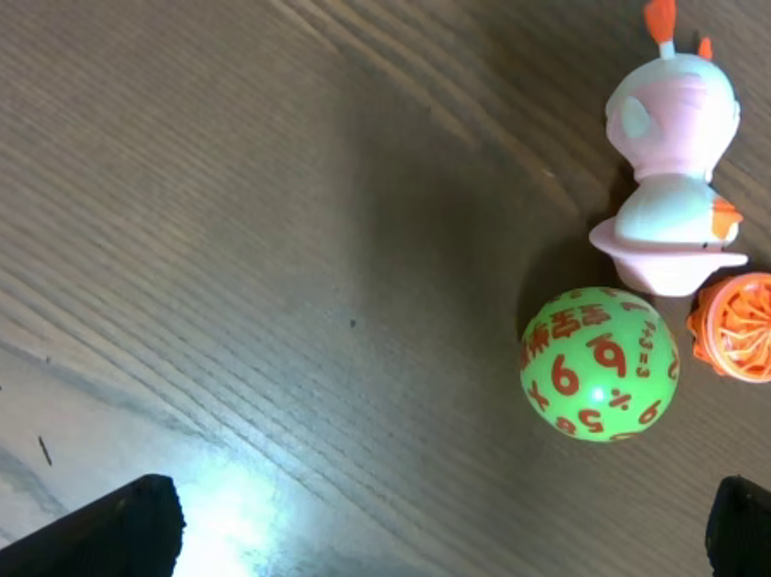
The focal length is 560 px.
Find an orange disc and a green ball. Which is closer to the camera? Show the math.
Orange disc: pixel (749, 318), depth ≈ 26.1 cm
Green ball: pixel (600, 352), depth ≈ 21.1 cm
Comparison: 21.1 < 26.1
Closer to the camera: green ball
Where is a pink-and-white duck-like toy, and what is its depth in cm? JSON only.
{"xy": [673, 109], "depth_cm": 23.4}
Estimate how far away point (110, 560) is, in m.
0.08
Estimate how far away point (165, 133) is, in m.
0.25
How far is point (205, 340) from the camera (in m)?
0.25
